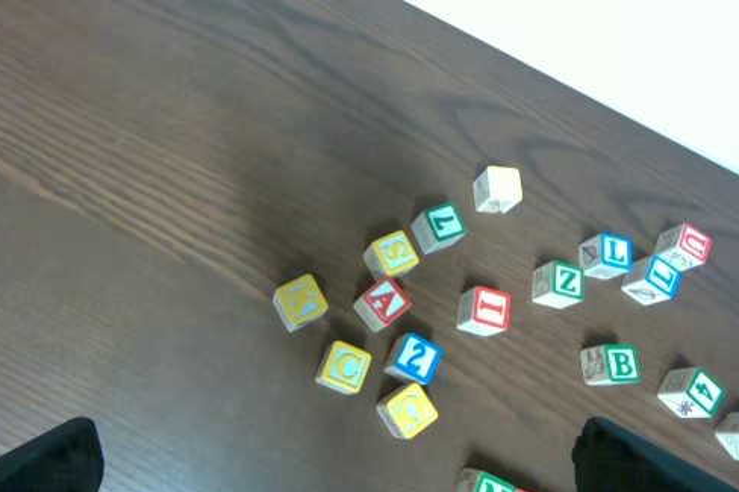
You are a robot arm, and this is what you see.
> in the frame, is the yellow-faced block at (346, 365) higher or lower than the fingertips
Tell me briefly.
In the frame, the yellow-faced block at (346, 365) appears higher than the fingertips.
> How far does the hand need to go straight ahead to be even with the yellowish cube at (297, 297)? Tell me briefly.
Roughly 24.8 centimetres ahead of the tips.
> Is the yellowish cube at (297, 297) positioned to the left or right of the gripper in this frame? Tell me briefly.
Easy: left.
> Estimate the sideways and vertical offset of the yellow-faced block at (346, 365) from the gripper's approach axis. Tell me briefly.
Move 0.9 centimetres to the right and 14.4 centimetres down.
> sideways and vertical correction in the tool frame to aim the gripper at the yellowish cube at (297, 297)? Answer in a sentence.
Move the gripper 2.6 centimetres to the left and 10.4 centimetres down.
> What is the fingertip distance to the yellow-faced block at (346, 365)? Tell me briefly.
Looks like 26.2 centimetres.
